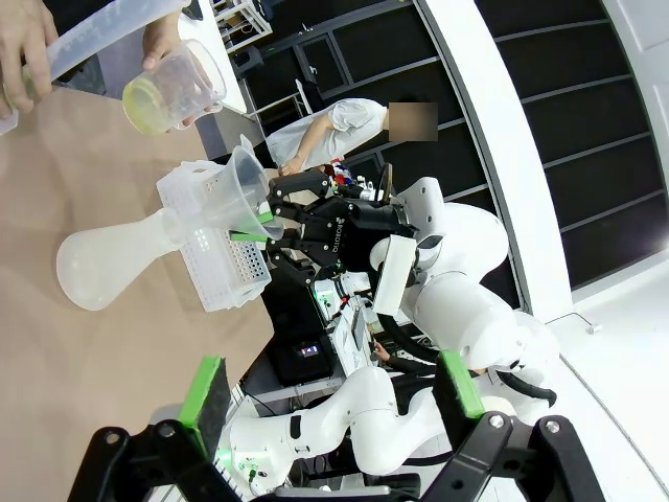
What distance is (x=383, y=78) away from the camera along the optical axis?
4.227 metres

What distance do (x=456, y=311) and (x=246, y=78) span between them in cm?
486.2

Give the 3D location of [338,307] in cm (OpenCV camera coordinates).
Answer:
(2.7, 25.8, 196.9)

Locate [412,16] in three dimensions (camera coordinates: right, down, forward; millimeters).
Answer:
(991, -3022, 3969)

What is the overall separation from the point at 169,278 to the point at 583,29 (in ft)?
17.489

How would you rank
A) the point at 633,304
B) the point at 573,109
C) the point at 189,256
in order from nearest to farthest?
the point at 189,256 → the point at 633,304 → the point at 573,109

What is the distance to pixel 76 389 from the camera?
345 mm

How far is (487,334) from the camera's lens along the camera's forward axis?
395 mm

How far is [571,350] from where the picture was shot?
10.906 feet

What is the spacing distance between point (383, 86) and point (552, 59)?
2179 mm

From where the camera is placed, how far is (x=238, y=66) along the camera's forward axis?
4.193 m

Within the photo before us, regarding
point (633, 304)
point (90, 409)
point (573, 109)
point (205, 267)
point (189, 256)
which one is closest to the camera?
point (90, 409)

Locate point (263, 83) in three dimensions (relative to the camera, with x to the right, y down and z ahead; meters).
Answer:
(-0.884, -2.248, 4.437)

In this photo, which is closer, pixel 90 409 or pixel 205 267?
pixel 90 409

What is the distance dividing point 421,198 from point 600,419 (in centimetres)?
314.3

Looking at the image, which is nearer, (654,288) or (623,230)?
(654,288)

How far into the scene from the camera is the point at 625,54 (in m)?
3.328

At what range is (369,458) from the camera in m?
0.671

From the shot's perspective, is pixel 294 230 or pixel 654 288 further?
pixel 654 288

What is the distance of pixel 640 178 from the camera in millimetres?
3674

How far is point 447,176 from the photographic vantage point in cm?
438.8

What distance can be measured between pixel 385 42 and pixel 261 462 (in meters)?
4.661

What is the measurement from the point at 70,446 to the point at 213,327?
1.323ft
